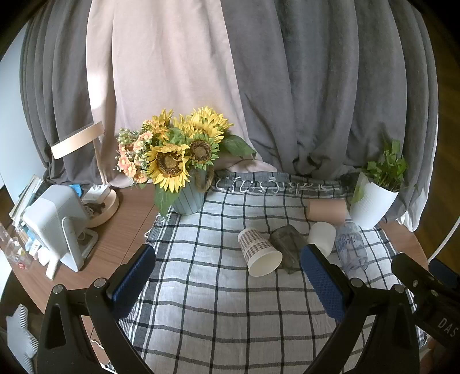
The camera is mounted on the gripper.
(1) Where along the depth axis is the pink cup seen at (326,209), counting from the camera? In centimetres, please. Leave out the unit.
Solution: 41.4
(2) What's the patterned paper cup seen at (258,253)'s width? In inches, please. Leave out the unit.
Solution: 2.3
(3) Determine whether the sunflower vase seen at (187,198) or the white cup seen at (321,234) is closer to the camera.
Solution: white cup
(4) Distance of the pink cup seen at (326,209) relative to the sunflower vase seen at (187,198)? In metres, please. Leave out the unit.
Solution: 0.366
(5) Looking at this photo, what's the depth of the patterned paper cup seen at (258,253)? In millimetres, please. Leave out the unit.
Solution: 307
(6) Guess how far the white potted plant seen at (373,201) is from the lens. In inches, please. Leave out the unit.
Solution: 13.8
